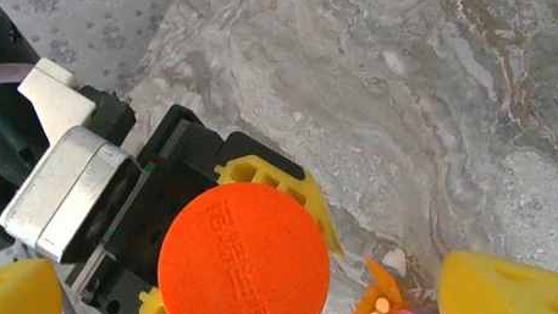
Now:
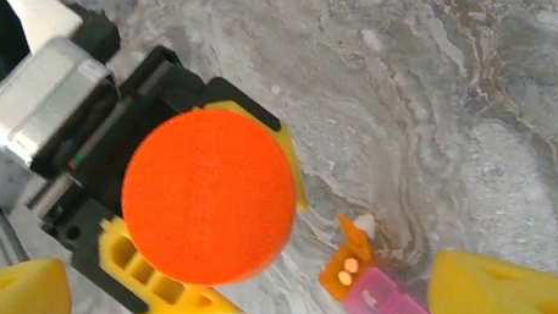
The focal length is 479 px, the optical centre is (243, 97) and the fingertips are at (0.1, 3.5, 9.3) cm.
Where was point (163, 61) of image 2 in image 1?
[181, 120]
